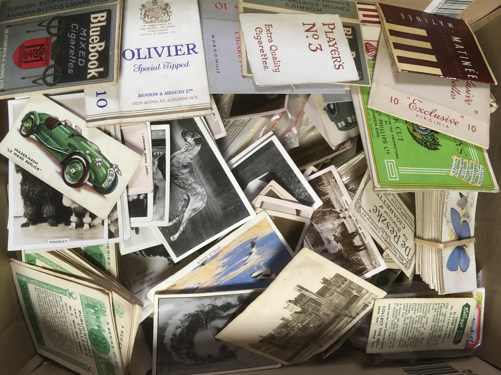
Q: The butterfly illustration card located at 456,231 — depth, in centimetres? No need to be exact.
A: 30 cm
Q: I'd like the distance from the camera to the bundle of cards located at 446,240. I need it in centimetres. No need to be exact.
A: 29 cm
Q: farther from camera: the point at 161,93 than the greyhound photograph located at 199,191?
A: nope
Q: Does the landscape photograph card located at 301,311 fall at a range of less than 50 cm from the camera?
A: yep
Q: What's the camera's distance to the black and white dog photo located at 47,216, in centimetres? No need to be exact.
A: 27 cm
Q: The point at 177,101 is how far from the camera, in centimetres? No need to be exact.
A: 25 cm
